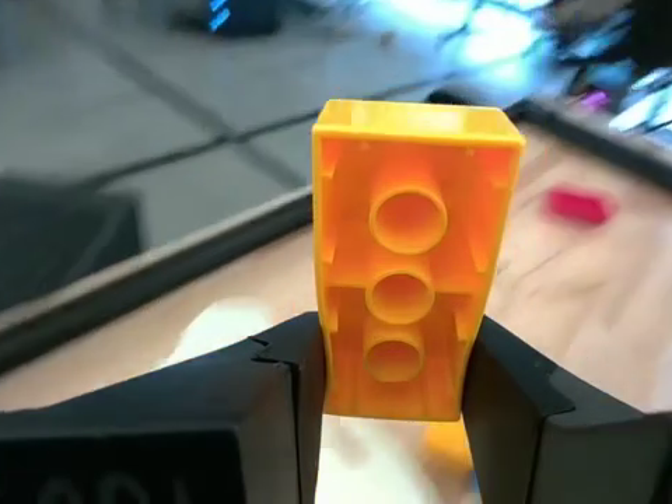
Of the surface at <370, 129> and the surface at <286, 266>, is the latter farther from the camera? Answer yes or no.
=> Yes.
Which is further off, the surface at <459, 412> or the surface at <142, 111>?
=> It would be the surface at <142, 111>.
whats closer to the camera the surface at <269, 81> or the surface at <564, 230>
=> The surface at <564, 230> is closer.
depth of the surface at <266, 83>
=> Roughly 2.76 m from the viewpoint.
The surface at <142, 111> is how far from the surface at <459, 412>?
=> Close to 2.51 m.
How far is the surface at <564, 230> away from the surface at <266, 83>?
=> 2.58 m or so.
